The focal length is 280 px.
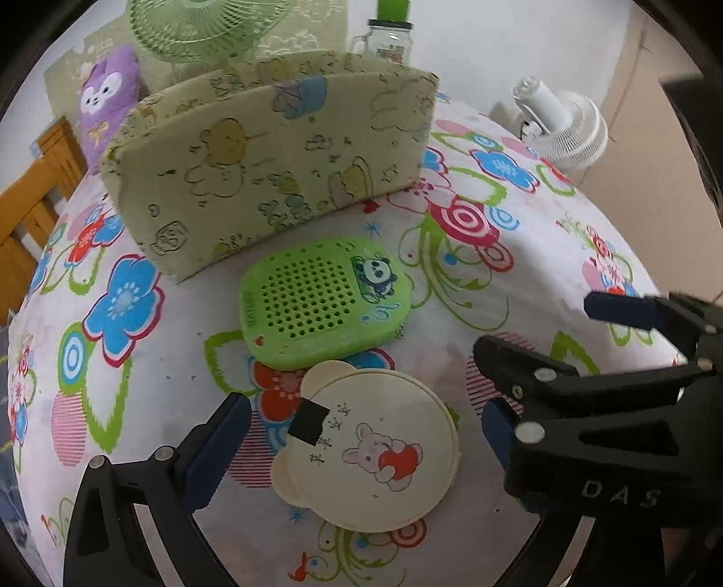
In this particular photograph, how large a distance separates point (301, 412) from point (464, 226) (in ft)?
0.542

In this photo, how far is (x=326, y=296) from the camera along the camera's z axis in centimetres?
14.1

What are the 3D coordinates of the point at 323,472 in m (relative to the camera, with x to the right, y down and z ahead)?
(-0.017, 0.064, 0.100)

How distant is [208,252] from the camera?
0.143 m

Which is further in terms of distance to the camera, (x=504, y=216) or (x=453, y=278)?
(x=504, y=216)

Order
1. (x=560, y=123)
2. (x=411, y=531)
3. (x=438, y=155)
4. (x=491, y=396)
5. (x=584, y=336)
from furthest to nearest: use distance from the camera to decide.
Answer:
(x=560, y=123), (x=438, y=155), (x=584, y=336), (x=491, y=396), (x=411, y=531)

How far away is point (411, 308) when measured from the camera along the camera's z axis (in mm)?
150

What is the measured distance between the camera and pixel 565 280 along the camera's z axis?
171mm

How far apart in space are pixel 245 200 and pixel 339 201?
0.213 ft

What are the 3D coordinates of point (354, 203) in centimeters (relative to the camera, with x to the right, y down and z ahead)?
(-0.8, -8.2, 19.1)

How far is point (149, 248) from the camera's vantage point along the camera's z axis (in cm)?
11.3

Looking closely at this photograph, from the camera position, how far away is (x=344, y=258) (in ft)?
0.505

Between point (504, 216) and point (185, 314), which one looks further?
point (504, 216)

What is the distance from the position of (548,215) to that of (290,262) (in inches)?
9.19

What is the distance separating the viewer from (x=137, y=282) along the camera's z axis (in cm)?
14.9

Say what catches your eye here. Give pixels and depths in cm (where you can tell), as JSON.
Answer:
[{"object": "pale yellow-green fabric box", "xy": [267, 166], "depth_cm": 12.1}, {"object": "cream round case", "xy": [368, 446], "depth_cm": 10.6}, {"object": "purple plush toy", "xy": [105, 97]}, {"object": "green fan", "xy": [203, 27]}, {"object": "green perforated case", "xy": [323, 300], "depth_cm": 14.1}]

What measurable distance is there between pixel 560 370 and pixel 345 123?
0.150m

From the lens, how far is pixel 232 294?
0.148 m
